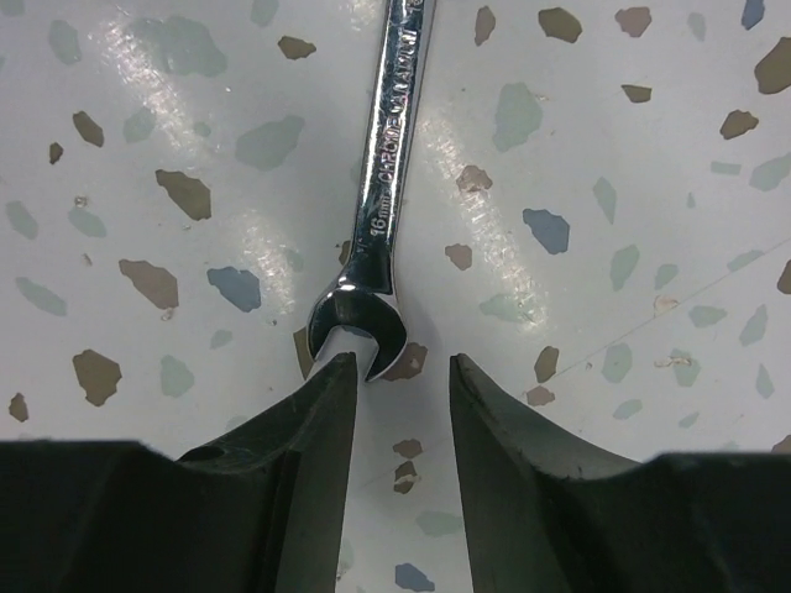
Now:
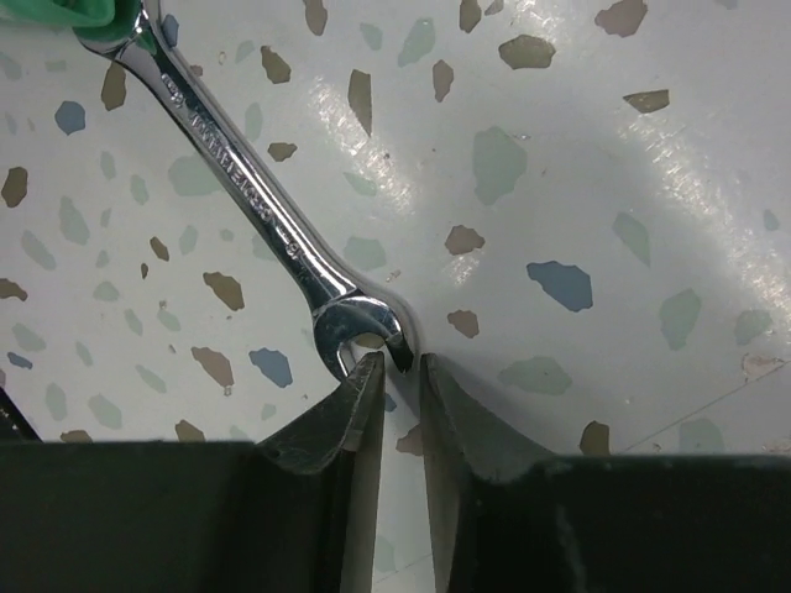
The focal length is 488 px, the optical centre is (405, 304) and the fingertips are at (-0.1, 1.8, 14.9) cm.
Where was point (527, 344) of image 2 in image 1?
[509, 279]
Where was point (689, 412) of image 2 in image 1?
[615, 338]
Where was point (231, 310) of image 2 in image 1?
[191, 219]
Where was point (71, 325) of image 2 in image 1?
out of view
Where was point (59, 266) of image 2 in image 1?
out of view
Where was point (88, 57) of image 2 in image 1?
out of view
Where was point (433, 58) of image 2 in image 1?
[480, 3]
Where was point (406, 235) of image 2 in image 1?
[420, 164]
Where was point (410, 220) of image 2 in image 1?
[427, 152]
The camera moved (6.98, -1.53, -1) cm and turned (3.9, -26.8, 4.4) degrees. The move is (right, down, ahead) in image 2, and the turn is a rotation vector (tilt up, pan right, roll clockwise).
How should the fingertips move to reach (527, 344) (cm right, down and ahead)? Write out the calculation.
Same point in image 1: (509, 279)
Lens distortion: small
Without the rotation = (509, 279) rotated by (-3.9, 26.8, -4.4) degrees = (795, 290)
Parallax in x = 795 - 527 = 268 px
Pixels from centre = 795 - 405 = 390 px
Depth = (focal length * move right - pixels from centre * move ahead) / parallax = (488 * 6.98 - 390 * (-1)) / 268 = (3406.24 - (-390)) / 268 = 3796.24 / 268 = 14.2 cm
Right of the camera = (x - centre x) * depth / focal length = (527 - 405) * 14.2 / 488 = 3.5 cm
Down from the camera = (y - centre y) * depth / focal length = (344 - 304) * 14.2 / 488 = 1.2 cm
Offset = (right, down, depth) - fingertips = (3.5, 1.2, 14.2) - (-0.1, 1.8, 14.9) = (3.6, -0.6, -0.7) cm
Would the fingertips close on that exact spot? maybe
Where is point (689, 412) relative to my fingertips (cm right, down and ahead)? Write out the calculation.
Same point in image 1: (615, 338)
Lens distortion: small
Without the rotation = (615, 338) rotated by (-3.9, 26.8, -4.4) degrees = (997, 359)
Parallax in x = 997 - 689 = 308 px
Pixels from centre = 997 - 405 = 592 px
Depth = (focal length * move right - pixels from centre * move ahead) / parallax = (488 * 6.98 - 592 * (-1)) / 308 = (3406.24 - (-592)) / 308 = 3998.24 / 308 = 13.0 cm
Right of the camera = (x - centre x) * depth / focal length = (689 - 405) * 13.0 / 488 = 7.6 cm
Down from the camera = (y - centre y) * depth / focal length = (412 - 304) * 13.0 / 488 = 2.9 cm
Offset = (right, down, depth) - fingertips = (7.6, 2.9, 13.0) - (-0.1, 1.8, 14.9) = (7.7, 1.1, -1.9) cm
Would the fingertips close on that exact spot? no
